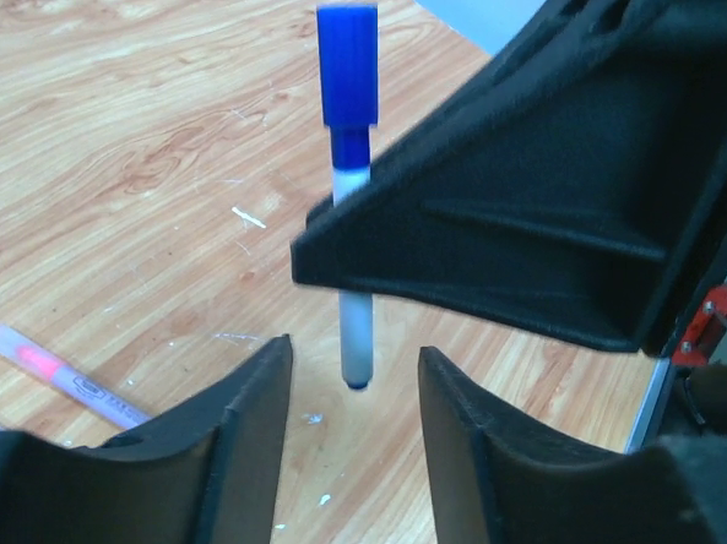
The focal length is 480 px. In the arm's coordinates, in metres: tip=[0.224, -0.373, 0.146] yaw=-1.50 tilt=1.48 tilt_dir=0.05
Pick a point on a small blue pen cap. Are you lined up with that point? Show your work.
Small blue pen cap: pixel (346, 26)
Going straight down, the gripper lands at: (353, 352)
Error right in the image ≈ -0.025 m
Error up in the image ≈ 0.023 m
Image right, in the arm's axes = (cos(yaw), sin(yaw)) = (cos(-1.50), sin(-1.50)) = (0.071, -0.997)
Image up, in the arm's axes = (-sin(yaw), cos(yaw)) = (0.997, 0.071)
Move = error right · image right + error up · image up = -0.025 · (0.071, -0.997) + 0.023 · (0.997, 0.071) = (0.021, 0.027) m
Target = tip + move = (0.224, -0.373) + (0.021, 0.027) = (0.245, -0.346) m
Distance to move = √(0.021² + 0.027²) = 0.034 m
Lined up (within 0.02 m)? 0.034 ≥ 0.02, so no
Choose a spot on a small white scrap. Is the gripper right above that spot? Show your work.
Small white scrap: pixel (245, 216)
Going straight down, the gripper lands at: (353, 352)
Error right in the image ≈ -0.047 m
Error up in the image ≈ 0.159 m
Image right, in the arm's axes = (cos(yaw), sin(yaw)) = (cos(-1.50), sin(-1.50)) = (0.071, -0.997)
Image up, in the arm's axes = (-sin(yaw), cos(yaw)) = (0.997, 0.071)
Move = error right · image right + error up · image up = -0.047 · (0.071, -0.997) + 0.159 · (0.997, 0.071) = (0.155, 0.058) m
Target = tip + move = (0.224, -0.373) + (0.155, 0.058) = (0.379, -0.315) m
Distance to move = √(0.155² + 0.058²) = 0.165 m
Lined up (within 0.02 m)? 0.165 ≥ 0.02, so no
